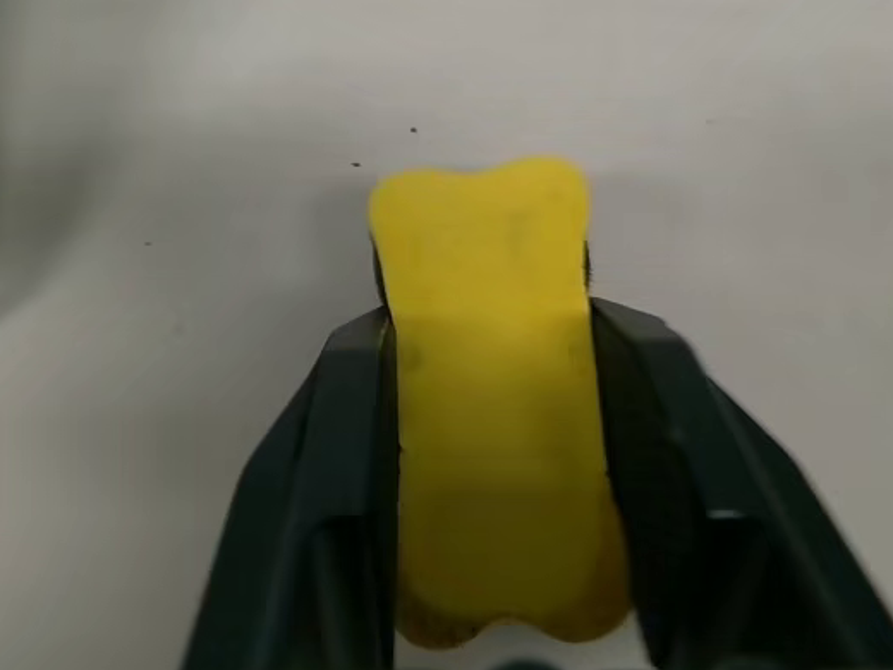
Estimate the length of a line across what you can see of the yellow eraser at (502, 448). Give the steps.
True size ≈ 6.0 cm
Opposite edges: (483, 172), (514, 621)
Size in pixels = √((514 − 483)² + (621 − 172)²) = 450 px
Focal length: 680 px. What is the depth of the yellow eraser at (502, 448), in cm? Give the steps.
Distance from the camera = focal length × true size ÷ size in pixels = 680 × 6.0 ÷ 450 = 9.1 cm
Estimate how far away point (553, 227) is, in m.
0.098
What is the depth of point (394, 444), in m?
0.080
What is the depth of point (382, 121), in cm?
13.7
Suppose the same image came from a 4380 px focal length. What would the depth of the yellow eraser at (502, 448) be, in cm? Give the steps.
Distance from the camera = focal length × true size ÷ size in pixels = 4380 × 6.0 ÷ 450 = 58.4 cm
